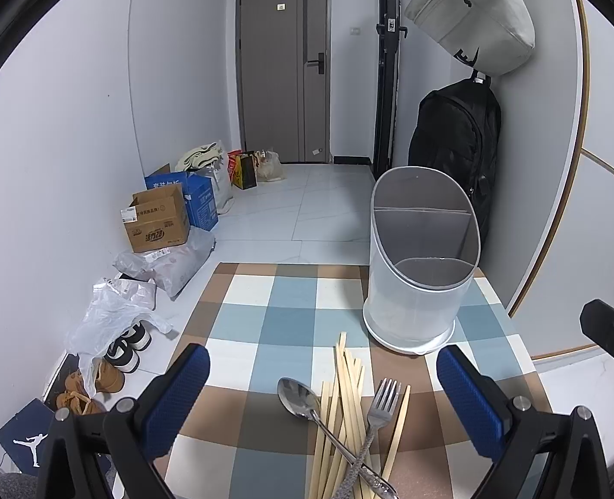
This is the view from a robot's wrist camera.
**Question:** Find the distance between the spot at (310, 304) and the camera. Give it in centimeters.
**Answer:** approx. 34.0 cm

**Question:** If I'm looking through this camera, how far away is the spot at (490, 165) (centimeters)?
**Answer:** approx. 39.7 cm

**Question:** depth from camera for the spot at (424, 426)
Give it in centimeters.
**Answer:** approx. 18.7 cm

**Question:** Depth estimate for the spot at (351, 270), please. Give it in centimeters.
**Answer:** approx. 39.9 cm

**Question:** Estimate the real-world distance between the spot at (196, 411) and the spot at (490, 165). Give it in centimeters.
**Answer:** approx. 58.9 cm

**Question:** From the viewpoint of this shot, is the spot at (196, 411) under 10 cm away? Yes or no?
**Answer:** no

